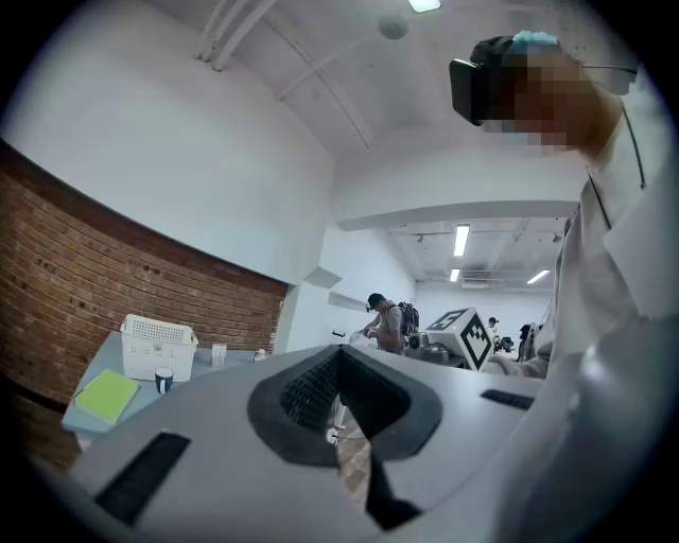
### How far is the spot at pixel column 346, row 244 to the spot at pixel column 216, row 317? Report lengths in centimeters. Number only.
140.0

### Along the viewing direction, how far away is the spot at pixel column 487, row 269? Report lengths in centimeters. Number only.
403.4

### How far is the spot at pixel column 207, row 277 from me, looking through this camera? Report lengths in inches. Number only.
37.4

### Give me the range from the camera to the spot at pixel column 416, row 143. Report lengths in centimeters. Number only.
139.0

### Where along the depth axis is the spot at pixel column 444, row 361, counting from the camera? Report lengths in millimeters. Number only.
144

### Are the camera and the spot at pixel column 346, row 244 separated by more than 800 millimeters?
Yes

